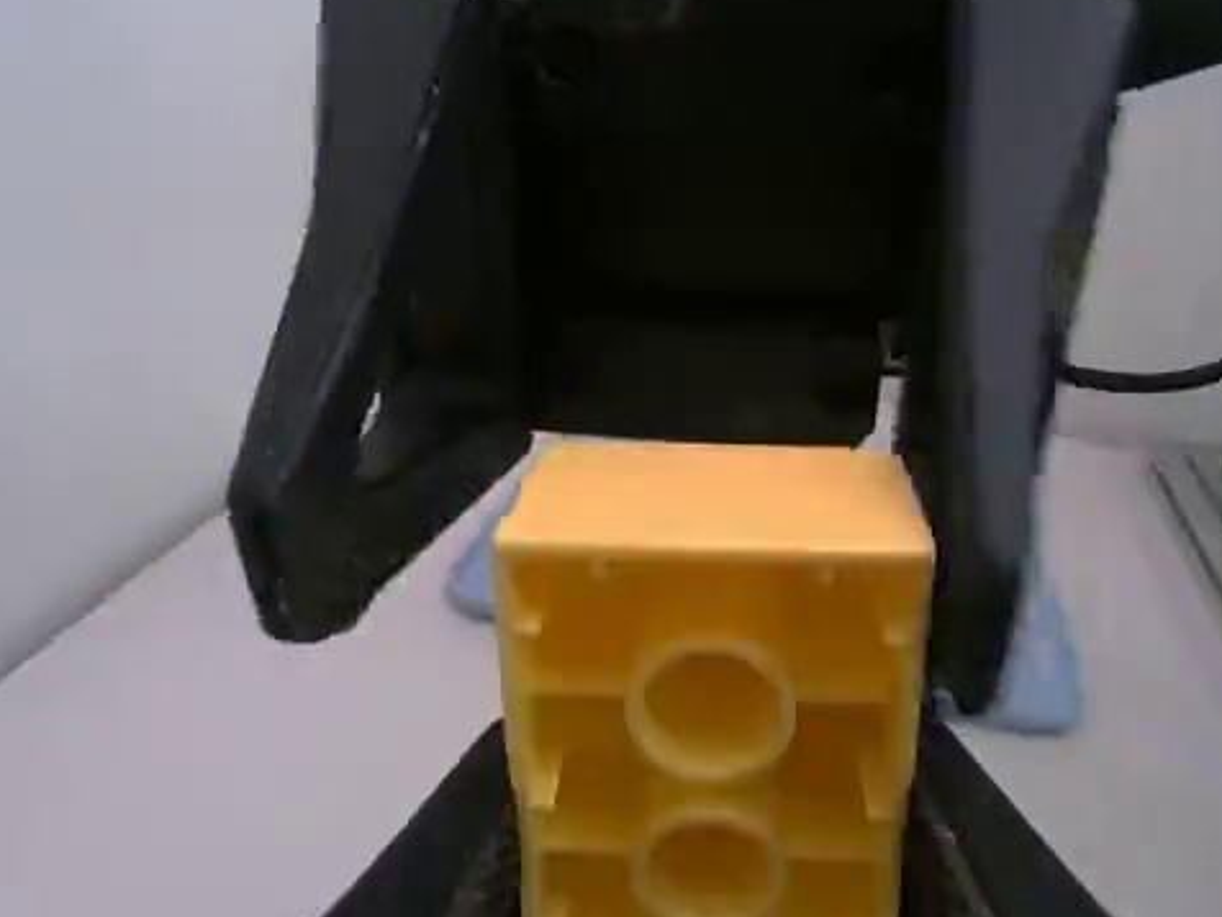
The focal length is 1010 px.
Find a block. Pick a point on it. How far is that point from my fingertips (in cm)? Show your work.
Where the fingertips would meet: pixel (712, 767), depth ~ 9.5 cm
Block: pixel (712, 622), depth ~ 7.1 cm
Ahead = object depth - fingertip depth = 7.1 - 9.5 = -2.4 cm
Right of the fingertips ~ 0.0 cm
Down from the fingertips ~ -1.9 cm
Total distance = sqrt(ahead**2 + right**2 + down**2) = sqrt((-2.4)**2 + 0.0**2 + (-1.9)**2) = 3.1 cm
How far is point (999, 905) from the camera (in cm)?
6.1
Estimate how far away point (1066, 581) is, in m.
0.721
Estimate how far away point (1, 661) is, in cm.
51.9
